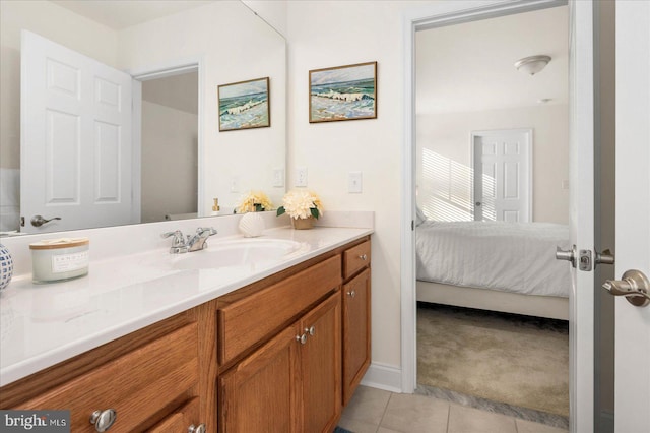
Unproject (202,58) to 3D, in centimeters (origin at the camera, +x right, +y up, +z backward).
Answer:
(-53, 69, -148)

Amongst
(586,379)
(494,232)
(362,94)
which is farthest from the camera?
(494,232)

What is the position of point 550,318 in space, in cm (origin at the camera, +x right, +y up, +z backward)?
(188, -85, -283)

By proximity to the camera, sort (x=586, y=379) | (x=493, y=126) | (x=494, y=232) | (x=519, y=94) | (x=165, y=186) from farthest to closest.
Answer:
1. (x=493, y=126)
2. (x=519, y=94)
3. (x=494, y=232)
4. (x=165, y=186)
5. (x=586, y=379)

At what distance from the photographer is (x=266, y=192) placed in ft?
6.54

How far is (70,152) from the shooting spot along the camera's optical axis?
95 centimetres

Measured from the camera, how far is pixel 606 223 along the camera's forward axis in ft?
4.34

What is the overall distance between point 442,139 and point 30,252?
20.2 ft

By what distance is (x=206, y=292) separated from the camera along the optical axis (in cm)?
67

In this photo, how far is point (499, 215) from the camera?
5.79m

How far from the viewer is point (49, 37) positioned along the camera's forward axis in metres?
0.90

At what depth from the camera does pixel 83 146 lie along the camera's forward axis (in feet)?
3.24

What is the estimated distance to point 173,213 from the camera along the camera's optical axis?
135 centimetres

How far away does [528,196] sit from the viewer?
557 cm

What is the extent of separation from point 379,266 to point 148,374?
1510 millimetres

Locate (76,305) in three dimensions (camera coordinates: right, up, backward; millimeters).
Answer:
(-429, -154, -589)

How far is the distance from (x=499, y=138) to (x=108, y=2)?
597 centimetres

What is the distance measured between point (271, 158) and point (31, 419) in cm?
172

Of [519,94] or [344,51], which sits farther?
[519,94]

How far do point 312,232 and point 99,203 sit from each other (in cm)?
98

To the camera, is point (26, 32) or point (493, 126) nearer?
point (26, 32)

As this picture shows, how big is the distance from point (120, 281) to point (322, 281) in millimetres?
662

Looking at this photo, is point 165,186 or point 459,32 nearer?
point 165,186
